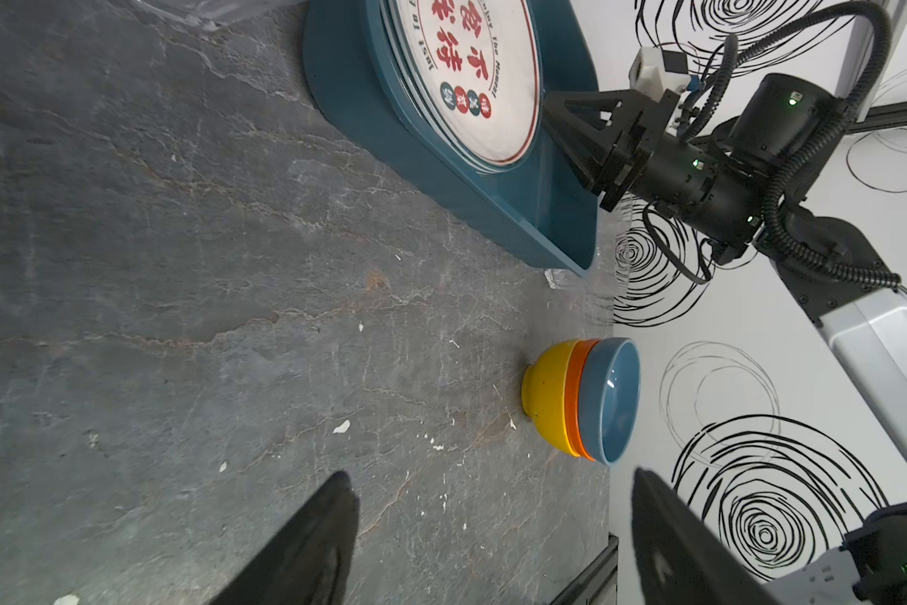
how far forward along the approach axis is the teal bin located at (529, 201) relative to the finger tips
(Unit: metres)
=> 0.380 metres
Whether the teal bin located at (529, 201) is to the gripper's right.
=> yep
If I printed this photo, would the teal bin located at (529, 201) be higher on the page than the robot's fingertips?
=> yep
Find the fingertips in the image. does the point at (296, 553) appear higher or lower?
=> lower
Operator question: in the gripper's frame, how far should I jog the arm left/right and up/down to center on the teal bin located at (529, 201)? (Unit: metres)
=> 0.044 metres to the right; 0.070 metres down
